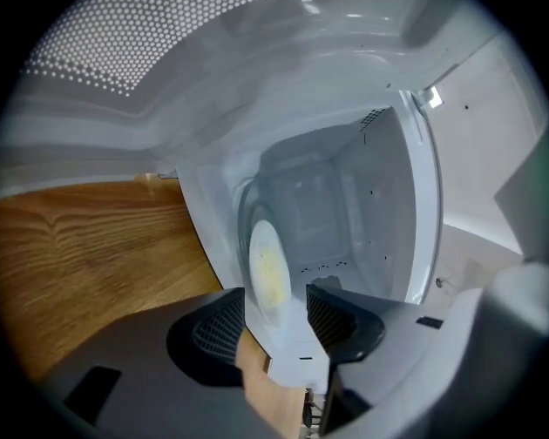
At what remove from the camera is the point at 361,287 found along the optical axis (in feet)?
0.814

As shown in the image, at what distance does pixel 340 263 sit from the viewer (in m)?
0.335

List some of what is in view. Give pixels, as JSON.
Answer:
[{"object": "cavity wall", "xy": [378, 214]}, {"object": "plate", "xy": [267, 273]}, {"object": "perforated door panel", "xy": [126, 84]}, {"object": "table", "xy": [91, 249]}]

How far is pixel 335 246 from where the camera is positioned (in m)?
0.352

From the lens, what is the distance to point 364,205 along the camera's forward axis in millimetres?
230

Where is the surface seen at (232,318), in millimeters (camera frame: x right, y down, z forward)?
(-22, 51, 56)

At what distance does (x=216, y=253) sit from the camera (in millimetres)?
135

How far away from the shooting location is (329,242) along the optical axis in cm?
35.4

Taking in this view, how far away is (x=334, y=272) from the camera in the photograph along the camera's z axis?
320 millimetres

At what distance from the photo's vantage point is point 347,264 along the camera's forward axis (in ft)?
1.056
